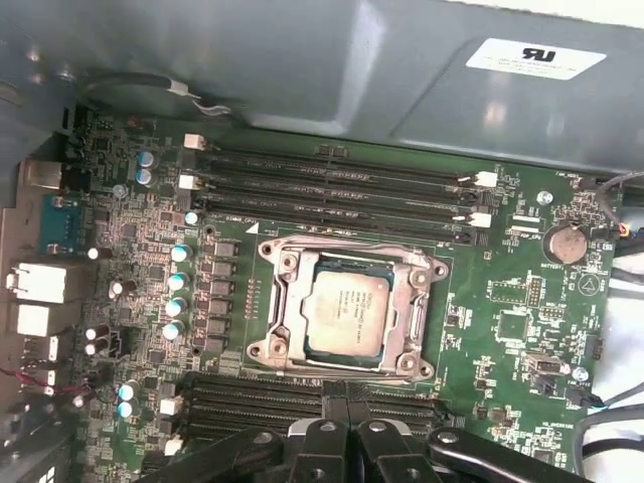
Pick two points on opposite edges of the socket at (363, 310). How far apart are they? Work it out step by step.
Actual size ≈ 8.4 cm
Edges: (271, 300), (426, 317)
Size in the image = √((426 - 271)² + (317 - 300)²) = 156 px
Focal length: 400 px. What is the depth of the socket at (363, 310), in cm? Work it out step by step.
Depth = focal length × actual size / size in the image = 400 × 8.4 / 156 = 21.5 cm
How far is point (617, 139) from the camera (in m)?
0.162
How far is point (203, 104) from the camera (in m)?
0.187
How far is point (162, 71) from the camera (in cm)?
15.5
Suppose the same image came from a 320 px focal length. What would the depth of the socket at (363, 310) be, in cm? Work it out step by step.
Depth = focal length × actual size / size in the image = 320 × 8.4 / 156 = 17.2 cm
